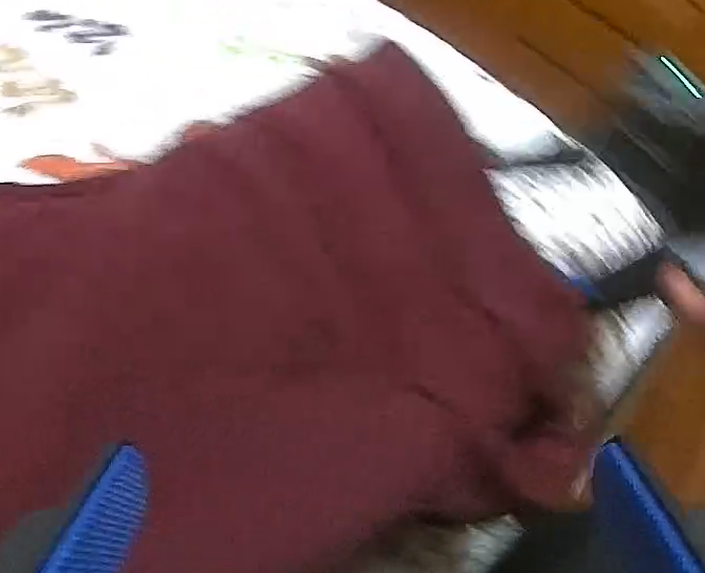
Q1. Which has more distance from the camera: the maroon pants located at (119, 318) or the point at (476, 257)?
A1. The point at (476, 257).

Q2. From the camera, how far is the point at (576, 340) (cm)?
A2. Approx. 27.7 centimetres.

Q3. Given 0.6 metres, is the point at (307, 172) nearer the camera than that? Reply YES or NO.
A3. YES.

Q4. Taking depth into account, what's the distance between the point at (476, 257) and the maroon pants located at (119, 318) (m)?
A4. Approx. 0.147 metres.

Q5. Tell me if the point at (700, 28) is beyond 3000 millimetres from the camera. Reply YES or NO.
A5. NO.

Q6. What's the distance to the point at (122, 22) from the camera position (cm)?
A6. Approx. 43.9 centimetres.

